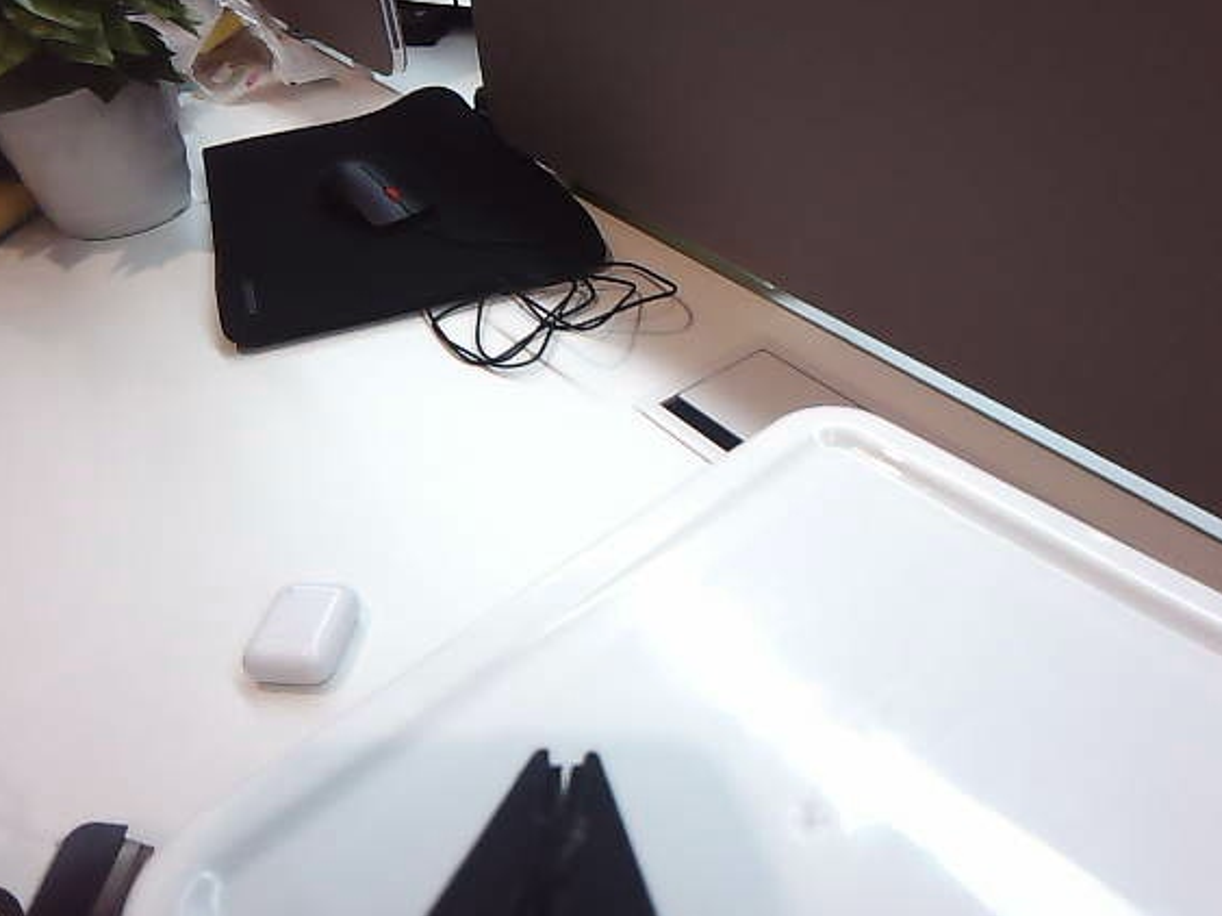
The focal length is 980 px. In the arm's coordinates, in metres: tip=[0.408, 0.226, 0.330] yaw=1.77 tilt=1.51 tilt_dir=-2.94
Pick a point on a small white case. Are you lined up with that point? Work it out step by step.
Small white case: at (304, 634)
Where the gripper would land, going straight down: below the image
Gap right in the image ~ -0.168 m
Gap up in the image ~ 0.265 m
Image right, in the arm's axes = (cos(yaw), sin(yaw)) = (cos(1.77), sin(1.77)) = (-0.198, 0.980)
Image up, in the arm's axes = (-sin(yaw), cos(yaw)) = (-0.980, -0.198)
Move = gap right * image right + gap up * image up = -0.168 * (-0.198, 0.980) + 0.265 * (-0.980, -0.198) = (-0.226, -0.217) m
Goal = tip + move = (0.408, 0.226) + (-0.226, -0.217) = (0.182, 0.009) m
Distance to move = sqrt((-0.226)**2 + (-0.217)**2) = 0.313 m
Lined up (within 0.02 m)? 0.313 >= 0.02, so no
